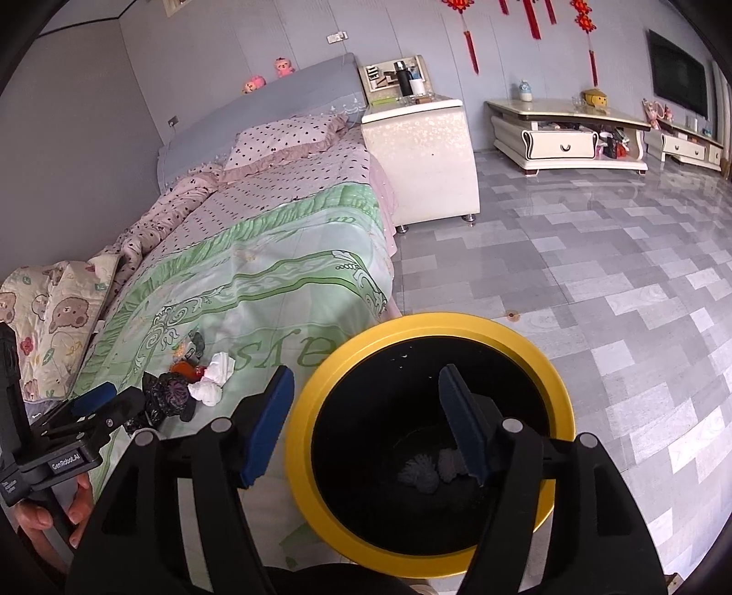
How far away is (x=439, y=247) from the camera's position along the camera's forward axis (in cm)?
122.7

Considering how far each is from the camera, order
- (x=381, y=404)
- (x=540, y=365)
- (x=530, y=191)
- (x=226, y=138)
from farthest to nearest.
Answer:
(x=226, y=138) > (x=530, y=191) > (x=381, y=404) > (x=540, y=365)

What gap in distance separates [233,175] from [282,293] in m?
1.489

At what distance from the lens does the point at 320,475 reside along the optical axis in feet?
0.763

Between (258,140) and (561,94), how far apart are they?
2482 mm

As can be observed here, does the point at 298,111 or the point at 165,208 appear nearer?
the point at 165,208

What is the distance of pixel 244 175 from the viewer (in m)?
1.529

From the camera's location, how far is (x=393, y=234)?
1039 millimetres

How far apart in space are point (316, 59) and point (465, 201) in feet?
5.539

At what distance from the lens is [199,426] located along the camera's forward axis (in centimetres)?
31.4

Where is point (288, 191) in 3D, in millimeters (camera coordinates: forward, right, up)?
(978, -295, 396)

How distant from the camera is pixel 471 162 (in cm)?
109.0

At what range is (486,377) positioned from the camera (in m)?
0.300

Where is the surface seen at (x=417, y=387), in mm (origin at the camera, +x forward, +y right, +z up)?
(369, 69, -124)

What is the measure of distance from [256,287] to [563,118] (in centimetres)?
198.6

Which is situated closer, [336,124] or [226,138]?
[336,124]

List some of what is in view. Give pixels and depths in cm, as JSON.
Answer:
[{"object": "floor", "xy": [595, 256], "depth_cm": 90.3}, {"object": "bin", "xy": [565, 414], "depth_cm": 19.0}, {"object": "bed", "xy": [275, 275], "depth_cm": 52.0}]

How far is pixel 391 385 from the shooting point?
1.164 feet
